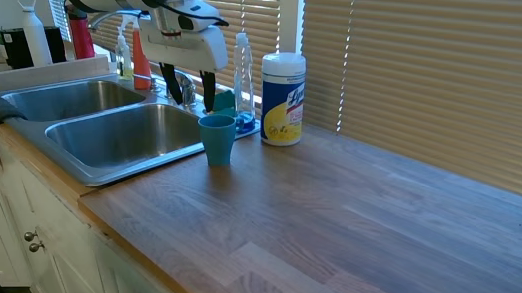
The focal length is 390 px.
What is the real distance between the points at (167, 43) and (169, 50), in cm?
1.3
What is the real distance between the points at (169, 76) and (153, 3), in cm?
22.3
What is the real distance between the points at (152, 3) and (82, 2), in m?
0.120
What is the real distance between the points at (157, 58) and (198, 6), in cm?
15.3
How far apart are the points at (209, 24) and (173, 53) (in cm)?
11.3
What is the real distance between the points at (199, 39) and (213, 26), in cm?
3.4
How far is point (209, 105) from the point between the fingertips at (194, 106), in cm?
5.3
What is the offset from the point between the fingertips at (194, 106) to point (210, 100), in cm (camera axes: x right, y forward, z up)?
3.9, -4.4, 0.2
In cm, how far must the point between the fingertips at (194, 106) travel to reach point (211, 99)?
5.9
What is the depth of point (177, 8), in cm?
67.2
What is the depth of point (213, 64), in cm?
71.1
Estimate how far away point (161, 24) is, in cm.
69.2
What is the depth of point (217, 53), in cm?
70.0
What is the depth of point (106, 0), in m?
0.601
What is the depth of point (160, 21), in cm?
68.9
